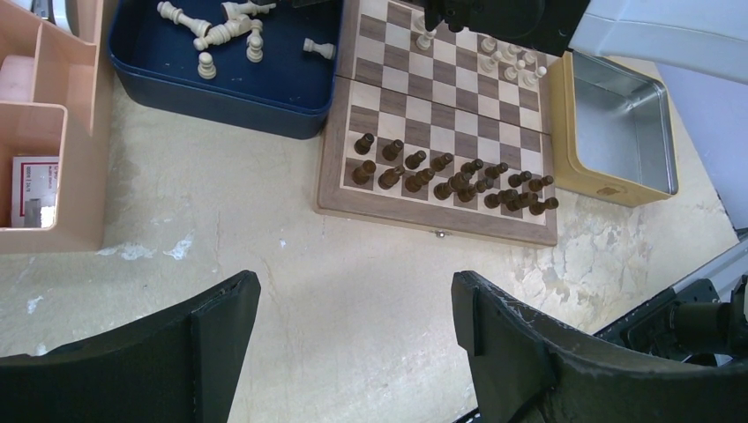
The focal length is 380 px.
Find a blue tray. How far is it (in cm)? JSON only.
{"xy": [248, 106], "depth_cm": 33.6}
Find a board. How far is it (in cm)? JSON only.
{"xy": [482, 119], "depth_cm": 45.1}
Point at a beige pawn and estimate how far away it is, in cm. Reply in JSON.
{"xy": [198, 24], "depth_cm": 36.6}
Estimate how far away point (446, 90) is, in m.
0.443
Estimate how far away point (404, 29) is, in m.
0.443
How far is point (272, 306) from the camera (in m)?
0.346
